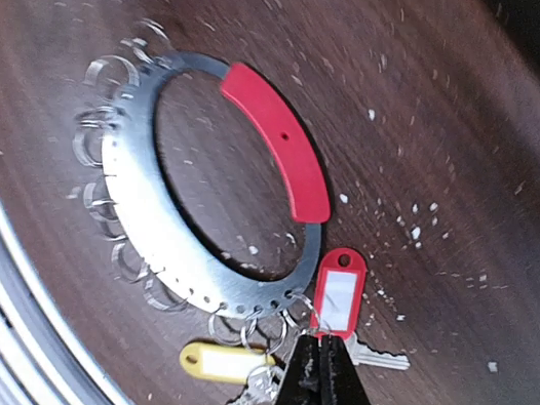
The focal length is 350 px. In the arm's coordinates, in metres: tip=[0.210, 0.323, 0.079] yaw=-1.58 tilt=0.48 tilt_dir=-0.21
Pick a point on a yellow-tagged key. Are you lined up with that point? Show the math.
Yellow-tagged key: pixel (205, 361)
Going straight down, the gripper lands at: (305, 289)
Offset right in the image: about -0.052 m
Offset up in the image: about -0.038 m
Image right, in the arm's axes = (cos(yaw), sin(yaw)) = (cos(-1.58), sin(-1.58)) = (-0.009, -1.000)
Image up, in the arm's axes = (-sin(yaw), cos(yaw)) = (1.000, -0.009)
Move = offset right * image right + offset up * image up = -0.052 * (-0.009, -1.000) + (-0.038) * (1.000, -0.009) = (-0.038, 0.052) m
Goal = tip + move = (0.210, 0.323) + (-0.038, 0.052) = (0.172, 0.375) m
Distance to move = sqrt((-0.038)^2 + 0.052^2) = 0.064 m
Lined up (within 0.02 m)? 0.064 >= 0.02, so no
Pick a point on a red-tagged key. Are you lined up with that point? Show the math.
Red-tagged key: pixel (343, 268)
Going straight down, the gripper lands at: (305, 289)
Offset right in the image: about 0.018 m
Offset up in the image: about 0.010 m
Image right, in the arm's axes = (cos(yaw), sin(yaw)) = (cos(-1.58), sin(-1.58)) = (-0.009, -1.000)
Image up, in the arm's axes = (-sin(yaw), cos(yaw)) = (1.000, -0.009)
Move = offset right * image right + offset up * image up = 0.018 * (-0.009, -1.000) + 0.010 * (1.000, -0.009) = (0.010, -0.018) m
Goal = tip + move = (0.210, 0.323) + (0.010, -0.018) = (0.220, 0.305) m
Distance to move = sqrt(0.010^2 + (-0.018)^2) = 0.021 m
Lined up (within 0.02 m)? 0.021 >= 0.02, so no
